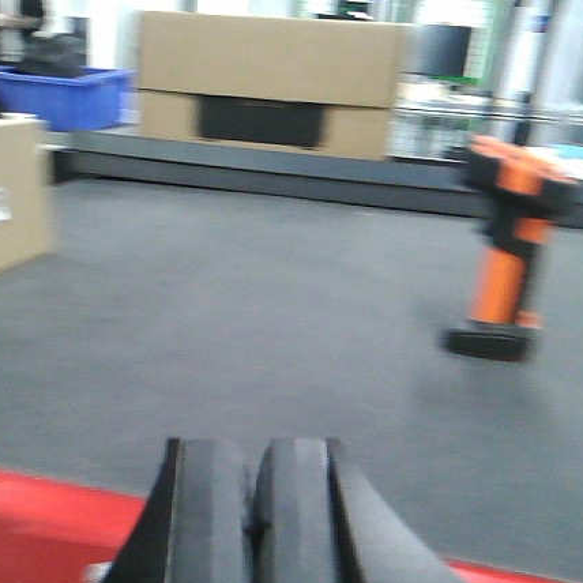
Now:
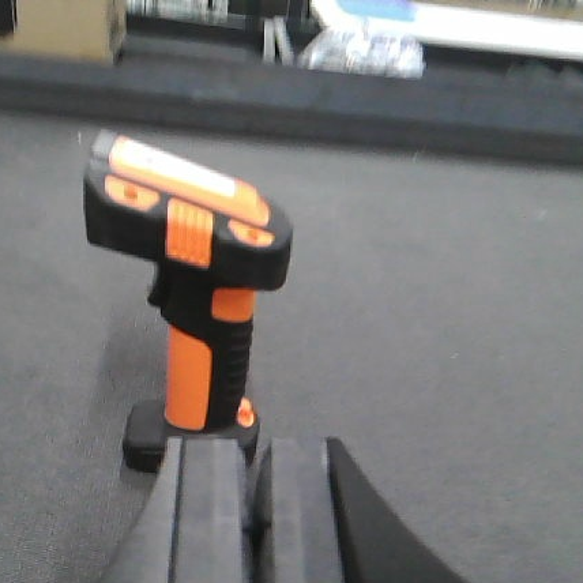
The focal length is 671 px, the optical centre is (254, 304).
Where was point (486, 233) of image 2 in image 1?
[441, 256]
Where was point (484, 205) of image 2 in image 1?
[440, 241]
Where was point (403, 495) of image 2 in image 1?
[369, 380]
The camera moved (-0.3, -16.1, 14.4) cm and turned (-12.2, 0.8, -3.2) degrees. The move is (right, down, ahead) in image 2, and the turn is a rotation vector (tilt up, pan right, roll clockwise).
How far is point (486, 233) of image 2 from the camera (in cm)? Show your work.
In image 1: (441, 256)
Lens distortion: small
Without the rotation = (441, 256) rotated by (12.2, -0.8, 3.2) degrees = (444, 119)
Shift in y = 119 − 233 = -114 px
Pixels from centre = 119 − 304 = -185 px
Depth = (focal length × move down − pixels from centre × move ahead) ÷ shift = (671 × (-16.1) − (-185) × 14.4) ÷ (-114) = (-10803.1 − (-2664)) ÷ (-114) = -8139.1 ÷ (-114) = 71.4 cm
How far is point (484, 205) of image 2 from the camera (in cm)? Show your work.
In image 1: (440, 241)
Lens distortion: small
Without the rotation = (440, 241) rotated by (12.2, -0.8, 3.2) degrees = (445, 103)
Shift in y = 103 − 205 = -102 px
Pixels from centre = 103 − 304 = -201 px
Depth = (focal length × move down − pixels from centre × move ahead) ÷ shift = (671 × (-16.1) − (-201) × 14.4) ÷ (-102) = (-10803.1 − (-2894.4)) ÷ (-102) = -7908.7 ÷ (-102) = 77.5 cm
